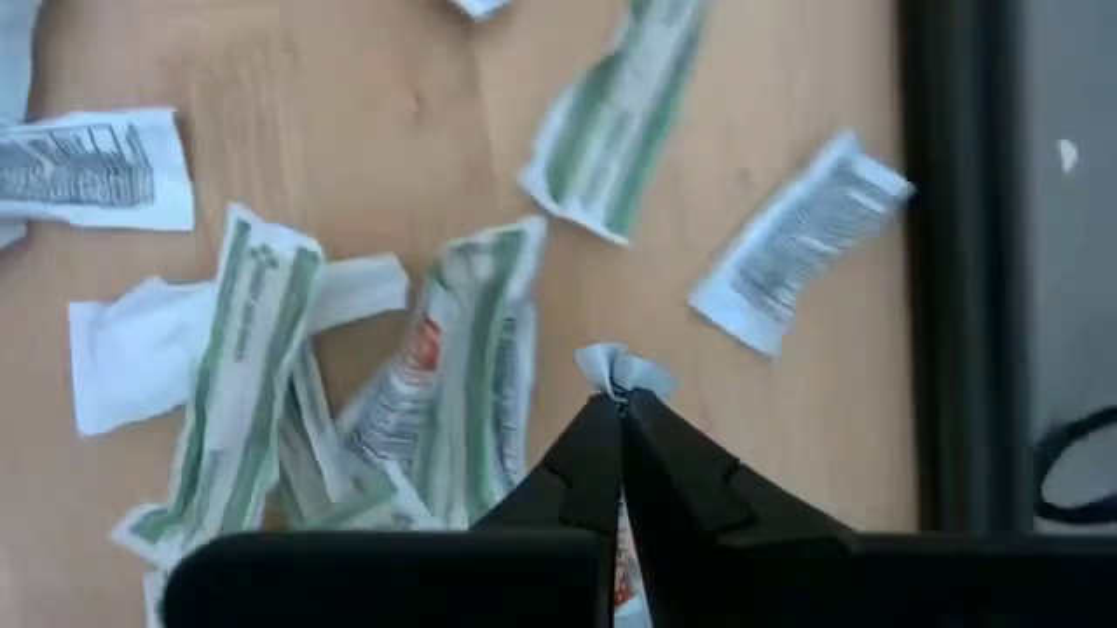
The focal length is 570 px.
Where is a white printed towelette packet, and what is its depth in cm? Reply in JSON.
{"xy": [831, 208], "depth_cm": 15.4}
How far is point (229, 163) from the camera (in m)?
0.144
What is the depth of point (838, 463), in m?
0.163
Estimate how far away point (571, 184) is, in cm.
14.5
